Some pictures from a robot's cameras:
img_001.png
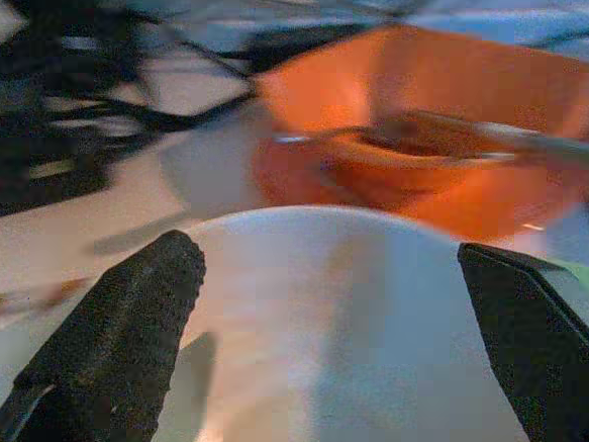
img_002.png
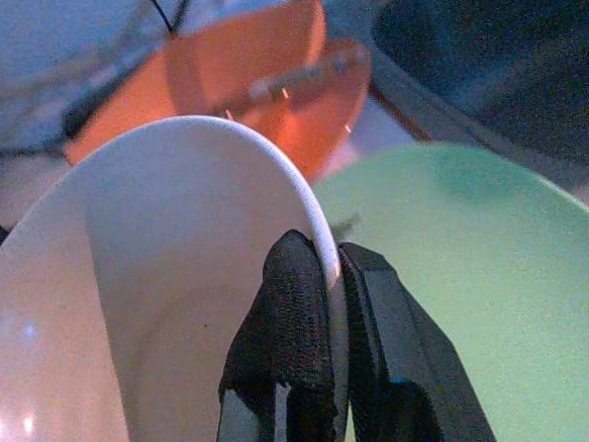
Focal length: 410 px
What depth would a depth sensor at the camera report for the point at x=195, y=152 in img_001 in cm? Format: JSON {"result_cm": 33.5}
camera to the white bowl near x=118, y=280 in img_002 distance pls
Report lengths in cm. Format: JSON {"result_cm": 16.3}
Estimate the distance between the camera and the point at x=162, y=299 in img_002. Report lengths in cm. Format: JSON {"result_cm": 16.2}
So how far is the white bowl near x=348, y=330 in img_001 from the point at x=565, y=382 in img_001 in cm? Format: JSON {"result_cm": 9.4}
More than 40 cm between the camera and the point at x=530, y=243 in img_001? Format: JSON {"result": false}
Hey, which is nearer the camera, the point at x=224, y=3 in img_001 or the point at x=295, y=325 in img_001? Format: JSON {"result": "point at x=295, y=325 in img_001"}
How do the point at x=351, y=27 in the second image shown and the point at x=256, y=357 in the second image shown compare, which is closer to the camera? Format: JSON {"result": "point at x=256, y=357 in the second image shown"}
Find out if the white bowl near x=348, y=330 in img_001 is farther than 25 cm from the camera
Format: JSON {"result": false}
